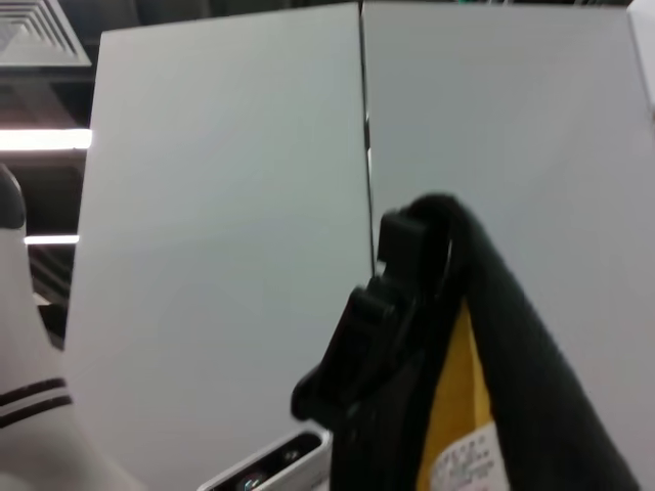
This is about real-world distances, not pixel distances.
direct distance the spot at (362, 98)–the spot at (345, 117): 0.03 m
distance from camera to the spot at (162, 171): 0.80 m
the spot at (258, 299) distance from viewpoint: 0.74 m
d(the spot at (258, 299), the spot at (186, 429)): 0.16 m
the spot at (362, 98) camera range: 0.79 m
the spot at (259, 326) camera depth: 0.73 m
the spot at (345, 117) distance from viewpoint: 0.78 m
